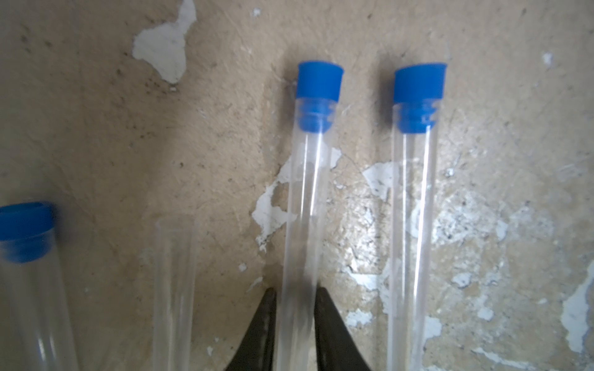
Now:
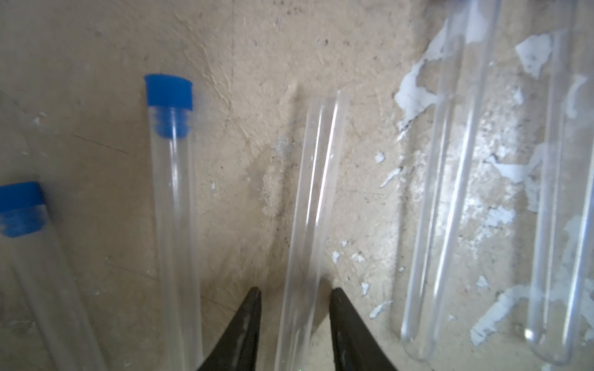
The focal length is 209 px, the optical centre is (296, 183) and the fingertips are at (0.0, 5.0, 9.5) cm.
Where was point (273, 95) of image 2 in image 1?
[135, 211]
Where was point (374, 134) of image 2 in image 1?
[235, 247]
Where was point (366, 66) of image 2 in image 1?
[222, 187]
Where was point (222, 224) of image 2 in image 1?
[99, 323]
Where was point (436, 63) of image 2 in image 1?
[288, 186]
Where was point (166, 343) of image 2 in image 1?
out of view
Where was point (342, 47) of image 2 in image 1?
[198, 169]
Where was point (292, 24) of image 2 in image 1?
[146, 147]
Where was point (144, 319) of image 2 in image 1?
out of view
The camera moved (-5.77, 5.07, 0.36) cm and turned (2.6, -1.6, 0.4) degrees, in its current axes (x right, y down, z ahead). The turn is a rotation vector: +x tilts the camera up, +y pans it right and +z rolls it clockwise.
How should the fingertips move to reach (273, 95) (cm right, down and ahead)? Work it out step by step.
Same point in image 1: (135, 211)
Lens distortion: small
Corrected for the turn = (135, 211) rotated by (-2.6, 1.6, -0.4) degrees = (143, 221)
Disparity in x = 143 - 273 = -130 px
Pixels from centre = 143 - 296 = -153 px
Depth = (focal length * move right - pixels from centre * move ahead) / disparity = (209 * (-5.77) - (-153) * 0.36) / (-130) = (-1205.93 - (-55.08)) / (-130) = -1150.85 / (-130) = 8.9 cm
Right of the camera ~ -0.9 cm
Down from the camera ~ -3.5 cm
From the fingertips = (right, down, depth) - fingertips = (-0.9, -3.5, 8.9) - (0.0, 5.0, 9.5) = (-0.9, -8.5, -0.6) cm
Between the fingers? no
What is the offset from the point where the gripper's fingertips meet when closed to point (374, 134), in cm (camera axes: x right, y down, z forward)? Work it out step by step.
Same point in image 1: (235, 247)
Lens distortion: small
Corrected for the turn = (235, 247) rotated by (-2.6, 1.6, -0.4) degrees = (241, 257)
Disparity in x = 241 - 374 = -133 px
Pixels from centre = 241 - 296 = -55 px
Depth = (focal length * move right - pixels from centre * move ahead) / disparity = (209 * (-5.77) - (-55) * 0.36) / (-133) = (-1205.93 - (-19.8)) / (-133) = -1186.13 / (-133) = 8.9 cm
Right of the camera ~ 3.4 cm
Down from the camera ~ -1.9 cm
From the fingertips = (right, down, depth) - fingertips = (3.4, -1.9, 8.9) - (0.0, 5.0, 9.5) = (3.4, -6.9, -0.6) cm
Between the fingers? no
